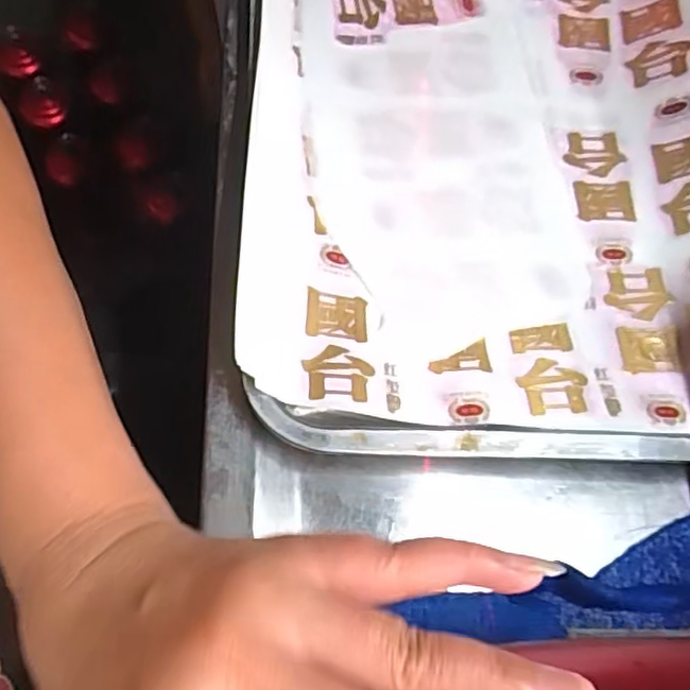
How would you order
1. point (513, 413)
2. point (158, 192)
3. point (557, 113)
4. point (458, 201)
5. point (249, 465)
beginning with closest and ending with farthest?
point (249, 465) → point (513, 413) → point (458, 201) → point (557, 113) → point (158, 192)

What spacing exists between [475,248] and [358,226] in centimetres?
6.2

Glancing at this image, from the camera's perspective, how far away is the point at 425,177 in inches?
15.14

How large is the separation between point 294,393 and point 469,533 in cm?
9.8

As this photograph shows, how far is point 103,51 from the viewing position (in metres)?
0.995

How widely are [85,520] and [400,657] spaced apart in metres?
0.104

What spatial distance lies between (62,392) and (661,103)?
369 millimetres

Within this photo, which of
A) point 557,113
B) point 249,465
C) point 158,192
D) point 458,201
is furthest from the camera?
point 158,192

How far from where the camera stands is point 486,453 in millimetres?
303

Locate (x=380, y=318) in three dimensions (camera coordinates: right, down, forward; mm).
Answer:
(16, -11, 338)

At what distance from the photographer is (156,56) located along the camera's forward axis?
1.005 metres

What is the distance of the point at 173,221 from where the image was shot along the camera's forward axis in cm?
92.1

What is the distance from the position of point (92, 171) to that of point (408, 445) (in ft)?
2.604

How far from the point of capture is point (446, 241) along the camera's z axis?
0.368 metres

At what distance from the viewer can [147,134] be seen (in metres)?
0.972

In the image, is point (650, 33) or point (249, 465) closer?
point (249, 465)

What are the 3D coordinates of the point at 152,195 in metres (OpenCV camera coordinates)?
(-0.264, -0.199, 0.935)

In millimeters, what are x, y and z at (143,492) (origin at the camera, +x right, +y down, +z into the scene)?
(-68, 49, 218)

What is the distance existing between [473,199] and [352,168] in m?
0.067

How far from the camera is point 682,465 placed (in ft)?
1.071

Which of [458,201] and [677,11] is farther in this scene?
[677,11]

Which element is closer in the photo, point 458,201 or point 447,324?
point 447,324

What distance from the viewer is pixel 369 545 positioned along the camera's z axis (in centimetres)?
18.8
